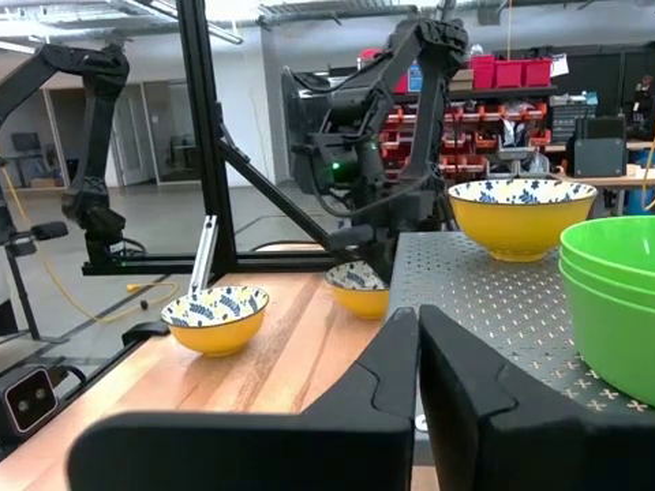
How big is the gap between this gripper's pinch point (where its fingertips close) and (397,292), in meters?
0.218

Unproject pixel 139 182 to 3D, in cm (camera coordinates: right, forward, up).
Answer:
(-198.6, 491.6, 67.7)

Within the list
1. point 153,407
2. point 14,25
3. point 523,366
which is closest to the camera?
point 523,366

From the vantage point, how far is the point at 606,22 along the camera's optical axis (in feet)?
13.350

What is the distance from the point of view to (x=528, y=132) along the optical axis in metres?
2.308

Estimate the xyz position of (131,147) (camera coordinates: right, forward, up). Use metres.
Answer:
(-2.052, 4.871, 1.031)

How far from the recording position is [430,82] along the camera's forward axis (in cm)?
71.5

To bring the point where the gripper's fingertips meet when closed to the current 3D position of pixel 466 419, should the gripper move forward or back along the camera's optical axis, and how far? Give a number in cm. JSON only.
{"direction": "back", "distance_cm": 4.3}

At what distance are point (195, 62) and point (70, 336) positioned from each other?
2.452m

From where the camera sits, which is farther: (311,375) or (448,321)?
(311,375)

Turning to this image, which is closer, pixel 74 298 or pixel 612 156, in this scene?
pixel 612 156

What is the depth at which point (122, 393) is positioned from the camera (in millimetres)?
475

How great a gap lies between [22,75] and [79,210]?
0.747ft

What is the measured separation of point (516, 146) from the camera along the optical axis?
2316 mm

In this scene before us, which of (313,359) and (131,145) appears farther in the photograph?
(131,145)

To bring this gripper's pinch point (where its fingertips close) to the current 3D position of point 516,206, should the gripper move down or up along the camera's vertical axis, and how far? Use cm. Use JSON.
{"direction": "up", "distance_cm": 5.0}

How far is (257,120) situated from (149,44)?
4.288ft

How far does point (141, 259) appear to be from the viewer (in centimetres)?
89.2

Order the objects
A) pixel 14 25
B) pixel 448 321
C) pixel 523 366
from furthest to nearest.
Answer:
pixel 14 25 → pixel 523 366 → pixel 448 321

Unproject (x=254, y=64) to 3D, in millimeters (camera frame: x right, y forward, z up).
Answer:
(-775, 4876, 1958)

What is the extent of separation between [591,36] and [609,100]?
2.242 ft

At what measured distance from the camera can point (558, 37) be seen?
4.161 m

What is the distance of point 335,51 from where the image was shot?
189.22 inches

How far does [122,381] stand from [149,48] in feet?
16.560

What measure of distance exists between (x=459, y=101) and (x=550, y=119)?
0.521m

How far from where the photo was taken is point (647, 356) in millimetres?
158

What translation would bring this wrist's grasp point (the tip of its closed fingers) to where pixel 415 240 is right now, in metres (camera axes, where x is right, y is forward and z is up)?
(0.074, 0.356, 0.024)
